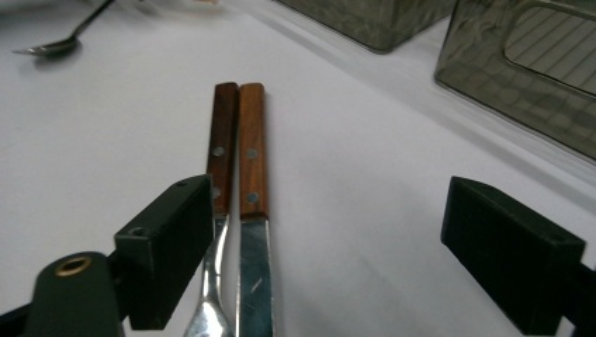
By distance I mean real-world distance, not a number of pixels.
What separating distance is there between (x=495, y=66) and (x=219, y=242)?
170mm

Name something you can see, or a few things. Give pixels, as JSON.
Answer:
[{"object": "fork", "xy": [217, 211]}]

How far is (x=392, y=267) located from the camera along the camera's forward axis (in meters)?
0.129

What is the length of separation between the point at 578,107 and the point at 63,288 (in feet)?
0.667

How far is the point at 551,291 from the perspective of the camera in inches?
2.49

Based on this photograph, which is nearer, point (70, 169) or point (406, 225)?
point (406, 225)

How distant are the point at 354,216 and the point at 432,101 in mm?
96

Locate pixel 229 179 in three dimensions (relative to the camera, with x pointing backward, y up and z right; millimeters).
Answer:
(-156, -5, -35)

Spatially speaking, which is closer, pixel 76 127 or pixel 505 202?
pixel 505 202

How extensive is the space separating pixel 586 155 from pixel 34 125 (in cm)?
32.8

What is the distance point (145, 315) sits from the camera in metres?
0.063

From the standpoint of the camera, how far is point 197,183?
0.277 ft

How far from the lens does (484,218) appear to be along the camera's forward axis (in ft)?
0.260

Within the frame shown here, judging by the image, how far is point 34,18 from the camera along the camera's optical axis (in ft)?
0.998

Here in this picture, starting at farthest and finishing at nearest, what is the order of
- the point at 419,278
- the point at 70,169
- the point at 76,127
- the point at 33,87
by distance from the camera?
the point at 33,87, the point at 76,127, the point at 70,169, the point at 419,278

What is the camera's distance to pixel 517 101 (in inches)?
6.51

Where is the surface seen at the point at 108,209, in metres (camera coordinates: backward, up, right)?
(-0.157, -0.021, -0.097)

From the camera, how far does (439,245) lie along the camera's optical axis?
133mm
